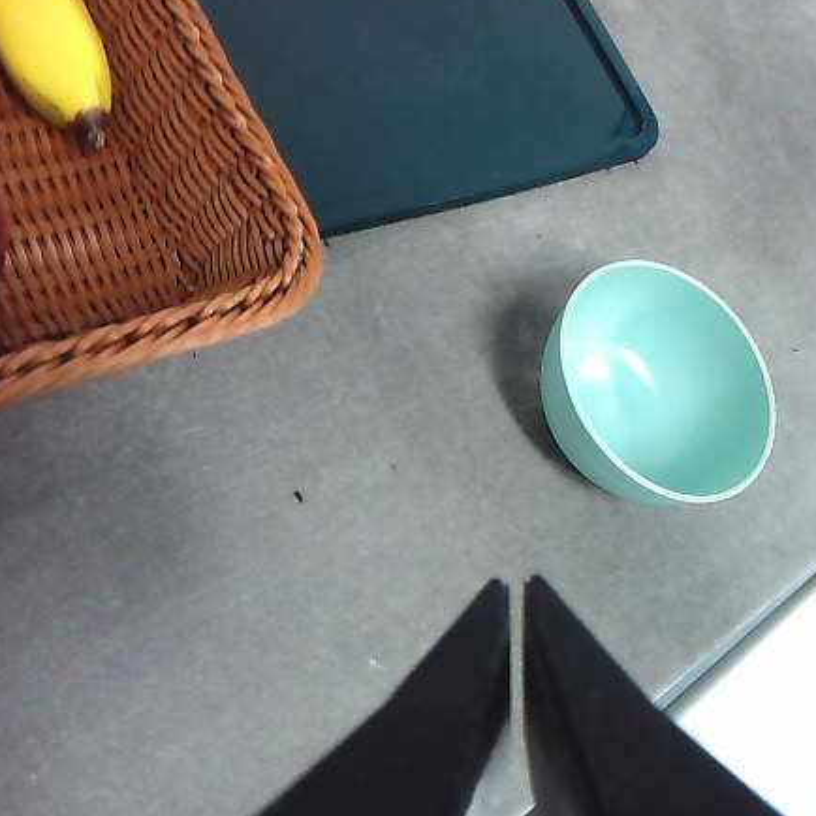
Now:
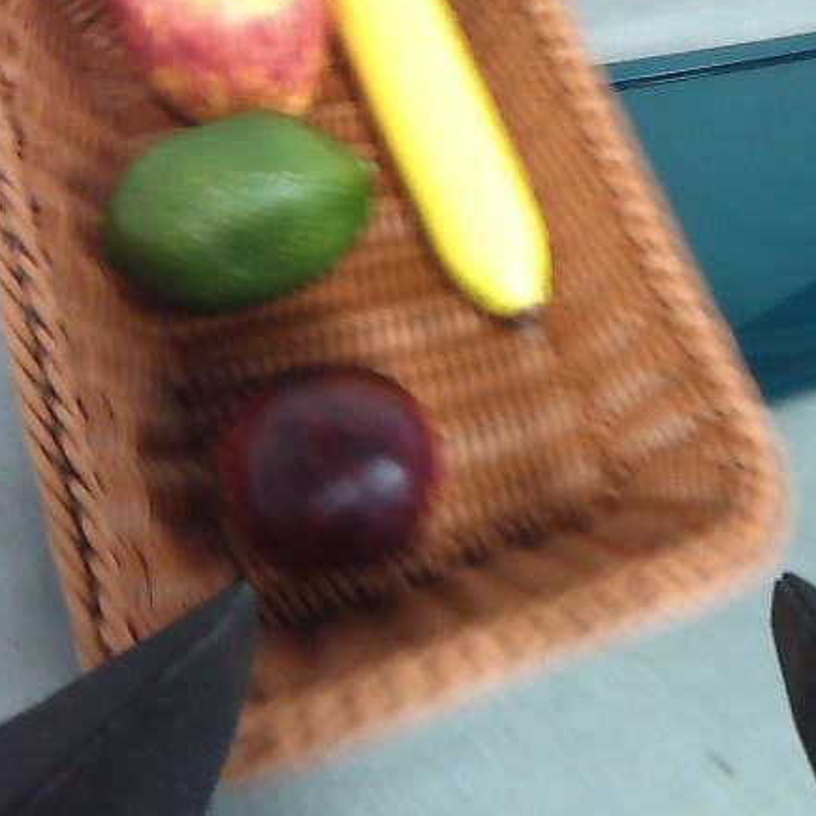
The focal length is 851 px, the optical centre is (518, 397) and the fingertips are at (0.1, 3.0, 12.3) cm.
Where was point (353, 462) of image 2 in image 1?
out of view
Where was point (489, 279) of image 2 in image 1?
[50, 88]
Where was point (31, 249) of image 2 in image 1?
out of view
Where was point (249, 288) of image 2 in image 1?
out of view
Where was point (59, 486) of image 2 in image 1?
out of view
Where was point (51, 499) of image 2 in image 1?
out of view
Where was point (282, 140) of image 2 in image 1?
out of view
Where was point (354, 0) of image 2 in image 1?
out of view
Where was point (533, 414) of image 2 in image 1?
[110, 223]
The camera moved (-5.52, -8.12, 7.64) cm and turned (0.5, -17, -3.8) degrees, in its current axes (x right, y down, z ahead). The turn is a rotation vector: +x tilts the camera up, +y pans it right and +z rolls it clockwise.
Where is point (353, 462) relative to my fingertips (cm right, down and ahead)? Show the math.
In image 1: out of view, so can't triangulate
Depth by eye ≈ 22.9 cm
Right of the camera = (x - centre x) · depth / focal length = (353 - 518) · 22.9 / 851 = -4.4 cm
Down from the camera = (y - centre y) · depth / focal length = (462 - 397) · 22.9 / 851 = 1.7 cm
From the fingertips = (right, down, depth) - fingertips = (-4.4, 1.7, 22.9) - (0.1, 3.0, 12.3) = (-4.5, -1.3, 10.6) cm
Would closing now pinch that exact spot? no
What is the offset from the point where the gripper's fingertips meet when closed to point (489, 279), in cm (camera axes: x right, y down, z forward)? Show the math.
In image 1: (50, 88)
Lens distortion: small
Without the rotation = (50, 88) rotated by (-0.5, 17, 3.8) degrees = (359, 108)
Parallax in y = 108 - 279 = -171 px
Pixels from centre = 108 - 397 = -289 px
Depth = (focal length · move down - pixels from centre · move ahead) / parallax = (851 · (-8.12) - (-289) · 7.64) / (-171) = (-6910.12 - (-2207.96)) / (-171) = -4702.16 / (-171) = 27.5 cm
Right of the camera = (x - centre x) · depth / focal length = (489 - 518) · 27.5 / 851 = -0.9 cm
Down from the camera = (y - centre y) · depth / focal length = (279 - 397) · 27.5 / 851 = -3.8 cm
From the fingertips = (right, down, depth) - fingertips = (-0.9, -3.8, 27.5) - (0.1, 3.0, 12.3) = (-1.0, -6.8, 15.2) cm
Would closing now pinch that exact spot? no
